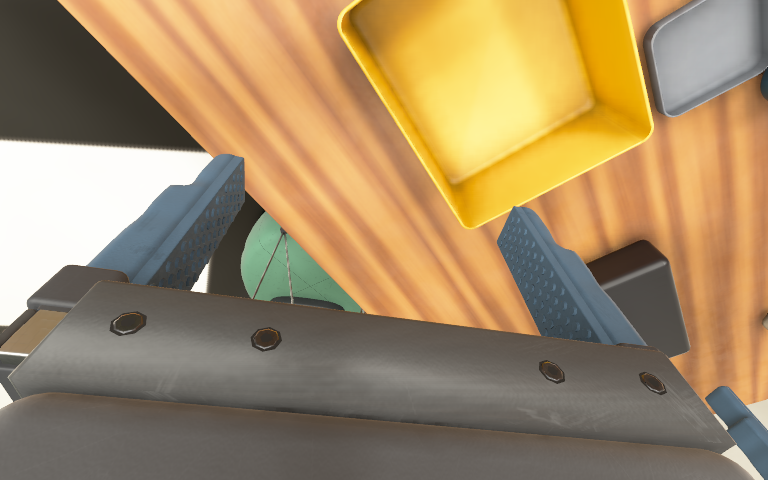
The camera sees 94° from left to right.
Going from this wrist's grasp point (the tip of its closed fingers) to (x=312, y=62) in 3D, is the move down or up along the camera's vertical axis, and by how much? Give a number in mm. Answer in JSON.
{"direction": "up", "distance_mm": 162}

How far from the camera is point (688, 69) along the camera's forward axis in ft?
1.21

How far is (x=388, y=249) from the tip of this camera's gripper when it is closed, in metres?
0.34

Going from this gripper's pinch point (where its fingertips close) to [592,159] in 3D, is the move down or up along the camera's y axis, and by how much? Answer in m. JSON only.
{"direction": "up", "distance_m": 0.058}

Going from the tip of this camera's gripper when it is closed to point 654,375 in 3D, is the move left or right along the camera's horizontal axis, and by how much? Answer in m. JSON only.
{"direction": "right", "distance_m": 0.054}

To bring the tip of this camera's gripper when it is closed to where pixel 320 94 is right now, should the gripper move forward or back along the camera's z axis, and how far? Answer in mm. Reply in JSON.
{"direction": "forward", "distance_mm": 225}

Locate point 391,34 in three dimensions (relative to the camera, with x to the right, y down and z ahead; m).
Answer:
(0.007, -0.197, 0.344)

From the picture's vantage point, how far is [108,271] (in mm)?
75

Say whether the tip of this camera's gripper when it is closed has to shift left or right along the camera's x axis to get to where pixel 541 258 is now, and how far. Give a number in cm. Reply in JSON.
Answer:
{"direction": "right", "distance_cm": 5.6}

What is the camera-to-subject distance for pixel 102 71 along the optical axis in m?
1.09

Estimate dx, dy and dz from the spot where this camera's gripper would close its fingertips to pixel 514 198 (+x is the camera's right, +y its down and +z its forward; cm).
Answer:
(12.9, -2.5, 20.1)

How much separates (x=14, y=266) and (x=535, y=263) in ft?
6.93

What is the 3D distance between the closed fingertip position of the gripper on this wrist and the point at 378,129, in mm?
270

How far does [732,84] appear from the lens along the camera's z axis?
14.40 inches

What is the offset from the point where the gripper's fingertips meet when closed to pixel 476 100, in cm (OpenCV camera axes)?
(9.9, -13.2, 22.9)

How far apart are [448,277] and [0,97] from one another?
150.7 centimetres

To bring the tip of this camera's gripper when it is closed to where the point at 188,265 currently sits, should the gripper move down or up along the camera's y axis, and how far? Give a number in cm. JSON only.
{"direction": "down", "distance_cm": 2.3}

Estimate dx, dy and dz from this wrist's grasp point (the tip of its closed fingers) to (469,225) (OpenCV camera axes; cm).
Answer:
(8.7, 0.1, 20.8)

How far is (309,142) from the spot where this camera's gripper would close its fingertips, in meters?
0.28

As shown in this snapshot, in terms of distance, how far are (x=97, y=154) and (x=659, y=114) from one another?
154.3cm
